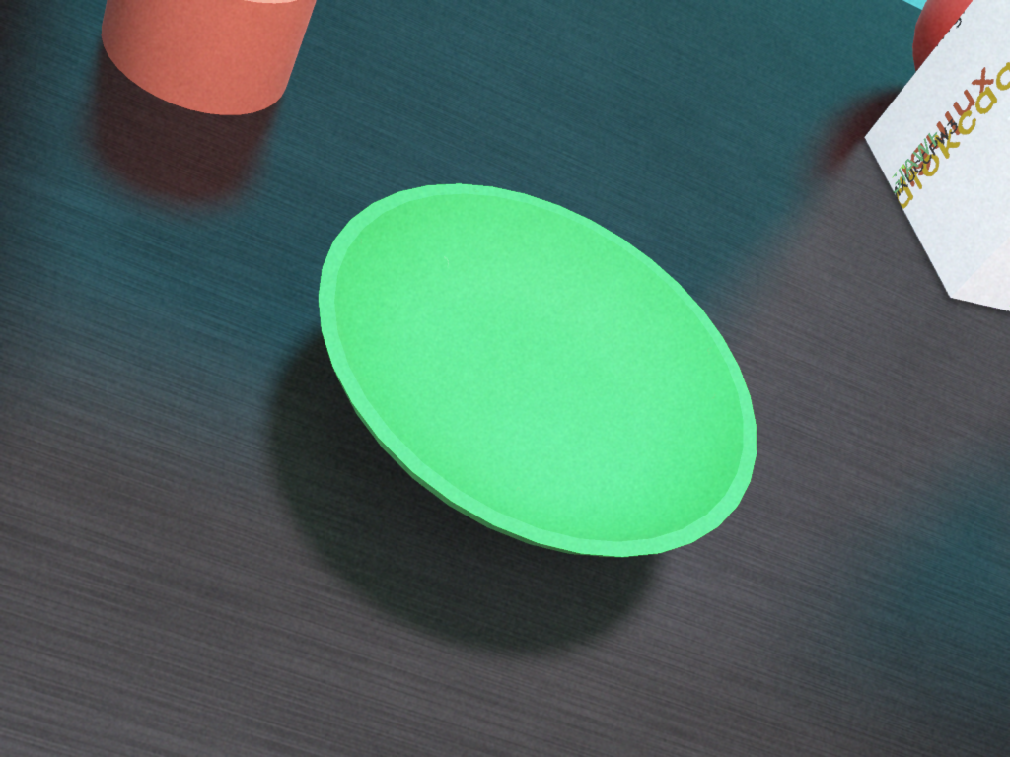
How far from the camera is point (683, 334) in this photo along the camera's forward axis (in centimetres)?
25.8

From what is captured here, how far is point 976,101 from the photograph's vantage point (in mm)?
348

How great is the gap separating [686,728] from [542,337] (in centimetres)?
8.8

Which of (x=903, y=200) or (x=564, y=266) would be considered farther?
(x=903, y=200)

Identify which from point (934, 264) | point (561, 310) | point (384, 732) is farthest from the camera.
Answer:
point (934, 264)

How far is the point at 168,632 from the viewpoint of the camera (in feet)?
0.59

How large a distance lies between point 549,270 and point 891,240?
0.14 meters

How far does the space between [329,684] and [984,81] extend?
0.27m

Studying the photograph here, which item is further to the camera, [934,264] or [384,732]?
[934,264]

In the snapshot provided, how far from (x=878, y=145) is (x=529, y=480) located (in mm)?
219

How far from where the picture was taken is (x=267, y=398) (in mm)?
218

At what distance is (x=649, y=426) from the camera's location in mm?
249

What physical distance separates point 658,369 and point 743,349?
0.04m

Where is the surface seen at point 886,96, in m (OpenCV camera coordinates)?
(0.137, -0.101, 0.423)

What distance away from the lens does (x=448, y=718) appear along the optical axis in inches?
7.52

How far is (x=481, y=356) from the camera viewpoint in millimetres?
243

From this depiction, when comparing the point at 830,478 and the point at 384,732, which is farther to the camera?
the point at 830,478

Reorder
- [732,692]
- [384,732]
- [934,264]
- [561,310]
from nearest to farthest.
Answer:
[384,732] < [732,692] < [561,310] < [934,264]

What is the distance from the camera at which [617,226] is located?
0.30m

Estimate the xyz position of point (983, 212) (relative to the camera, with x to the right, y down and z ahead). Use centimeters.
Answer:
(13.8, -4.8, 33.9)

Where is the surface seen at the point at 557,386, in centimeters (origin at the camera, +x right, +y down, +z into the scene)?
(1.1, 0.2, 24.7)

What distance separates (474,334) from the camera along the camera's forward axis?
0.809ft
